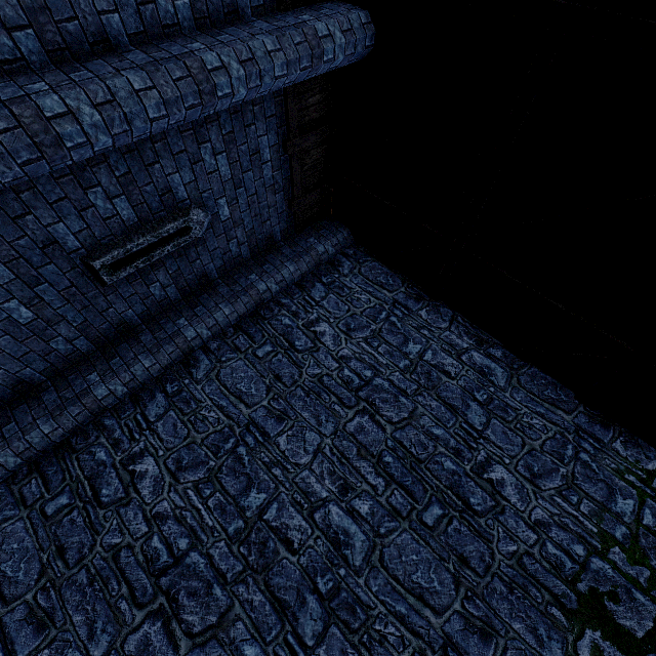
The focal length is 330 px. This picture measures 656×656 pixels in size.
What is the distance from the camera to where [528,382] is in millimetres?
5453

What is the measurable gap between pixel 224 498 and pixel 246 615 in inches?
50.3

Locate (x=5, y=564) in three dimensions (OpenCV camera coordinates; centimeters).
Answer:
(-391, 286, 398)

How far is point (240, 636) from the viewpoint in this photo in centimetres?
366

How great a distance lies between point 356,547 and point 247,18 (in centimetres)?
654

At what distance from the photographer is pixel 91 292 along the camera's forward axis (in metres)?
4.59

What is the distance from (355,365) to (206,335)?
2.60 metres

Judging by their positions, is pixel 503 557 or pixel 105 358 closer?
pixel 503 557

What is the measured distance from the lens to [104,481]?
450cm

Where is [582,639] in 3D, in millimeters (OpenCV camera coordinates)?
(2876, 3512, 3703)

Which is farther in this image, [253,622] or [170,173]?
[170,173]

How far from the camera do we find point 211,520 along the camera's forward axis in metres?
4.27

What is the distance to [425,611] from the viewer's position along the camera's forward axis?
3.81 metres

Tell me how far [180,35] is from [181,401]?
4.64 meters

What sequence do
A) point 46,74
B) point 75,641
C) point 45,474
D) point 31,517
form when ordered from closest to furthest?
point 46,74, point 75,641, point 31,517, point 45,474

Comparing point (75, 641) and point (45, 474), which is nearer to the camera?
point (75, 641)

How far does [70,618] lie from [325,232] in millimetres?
6841

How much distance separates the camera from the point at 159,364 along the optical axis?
528cm

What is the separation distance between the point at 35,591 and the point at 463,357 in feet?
21.7

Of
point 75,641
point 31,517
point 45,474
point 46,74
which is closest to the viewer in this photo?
point 46,74

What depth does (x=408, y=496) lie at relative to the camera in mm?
4473

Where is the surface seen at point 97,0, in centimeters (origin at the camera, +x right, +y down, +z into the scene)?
(-208, -295, 296)

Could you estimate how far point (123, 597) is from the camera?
383 cm
